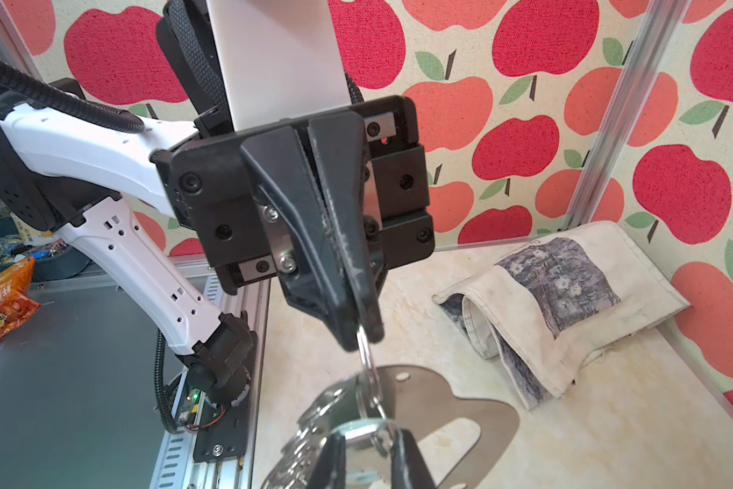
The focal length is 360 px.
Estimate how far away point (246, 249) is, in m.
0.13
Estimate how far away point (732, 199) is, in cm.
54.0
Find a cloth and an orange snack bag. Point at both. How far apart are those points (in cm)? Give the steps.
Cloth: at (575, 291), depth: about 62.2 cm
Orange snack bag: at (1, 307), depth: about 64.4 cm
Gap in the image plane: about 101.2 cm
Depth gap = 64.4 - 62.2 = 2.2 cm
Straight-line distance = sqrt(gap in the image plane^2 + depth gap^2) = sqrt(101.2^2 + 2.2^2) = 101.2 cm
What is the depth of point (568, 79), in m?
0.66
